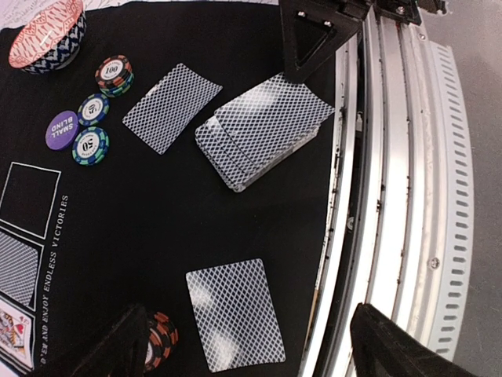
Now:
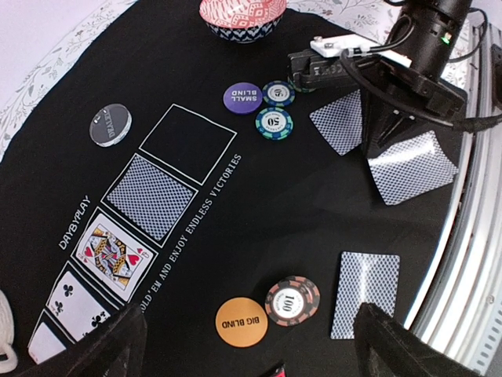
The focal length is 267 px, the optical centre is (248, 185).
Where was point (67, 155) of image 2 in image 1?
out of view
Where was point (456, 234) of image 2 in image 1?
[355, 195]
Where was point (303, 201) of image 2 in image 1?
[131, 224]
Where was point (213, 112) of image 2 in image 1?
[40, 157]
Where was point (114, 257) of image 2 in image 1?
[7, 330]
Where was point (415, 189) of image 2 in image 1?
[264, 162]
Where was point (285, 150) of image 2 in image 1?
[105, 172]
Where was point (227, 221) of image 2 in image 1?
[72, 270]
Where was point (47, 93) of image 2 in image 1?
out of view
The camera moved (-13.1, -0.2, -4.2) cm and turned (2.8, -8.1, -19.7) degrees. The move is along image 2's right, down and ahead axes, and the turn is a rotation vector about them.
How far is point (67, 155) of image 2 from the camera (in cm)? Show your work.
In image 1: out of view, so can't triangulate
Depth by eye ≈ 30.1 cm
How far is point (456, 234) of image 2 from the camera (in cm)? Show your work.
In image 1: (355, 195)
Lens distortion: too large to triangulate
Depth by eye ≈ 24.2 cm
